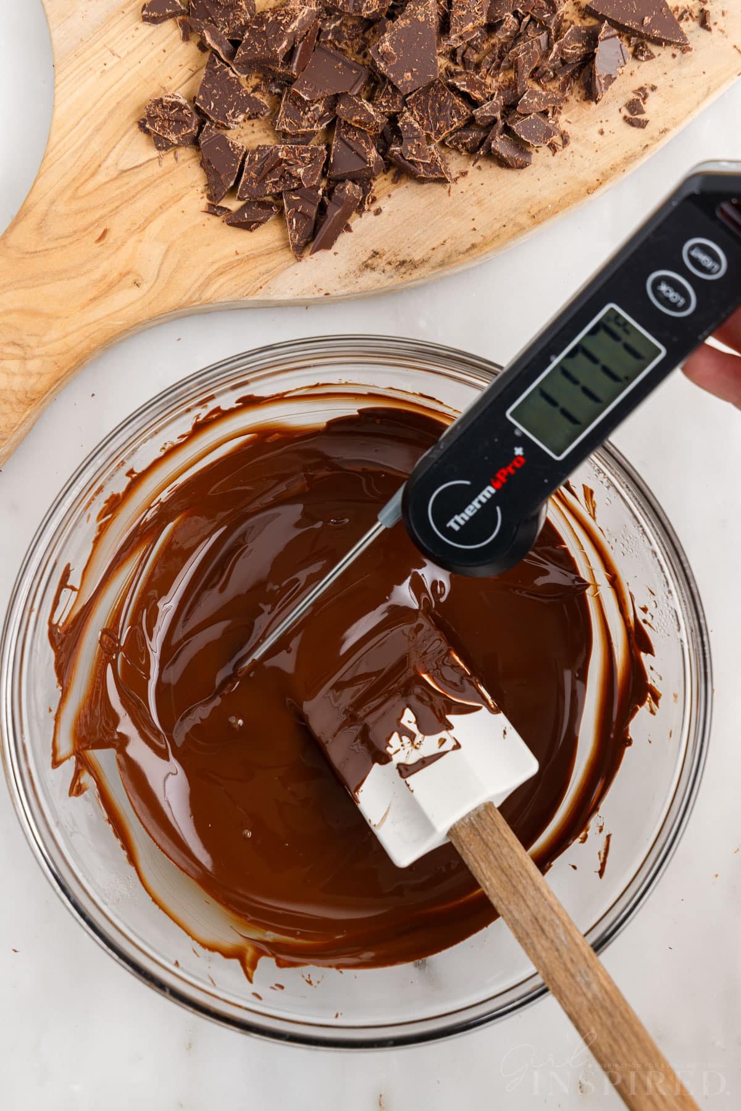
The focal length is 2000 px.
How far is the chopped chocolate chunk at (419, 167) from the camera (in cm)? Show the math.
Edge pixels: (389, 157), (447, 165)
True size ≈ 1.9 cm
Apparent size = sqrt((447 - 389)^2 + (165 - 157)^2) = 59 px
Depth = focal length * true size / apparent size = 2000 * 1.9 / 59 = 64.4 cm
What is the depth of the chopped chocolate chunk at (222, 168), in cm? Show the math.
Edge pixels: (215, 127), (215, 203)
True size ≈ 2.4 cm
Apparent size = 203 - 127 = 76 px
Depth = focal length * true size / apparent size = 2000 * 2.4 / 76 = 63.2 cm
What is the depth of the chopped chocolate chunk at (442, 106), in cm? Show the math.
Edge pixels: (424, 86), (453, 130)
True size ≈ 1.7 cm
Apparent size = sqrt((453 - 424)^2 + (130 - 86)^2) = 53 px
Depth = focal length * true size / apparent size = 2000 * 1.7 / 53 = 64.2 cm
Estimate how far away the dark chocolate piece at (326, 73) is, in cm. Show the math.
Edge pixels: (309, 61), (360, 90)
True size ≈ 1.9 cm
Apparent size = sqrt((360 - 309)^2 + (90 - 61)^2) = 59 px
Depth = focal length * true size / apparent size = 2000 * 1.9 / 59 = 64.4 cm
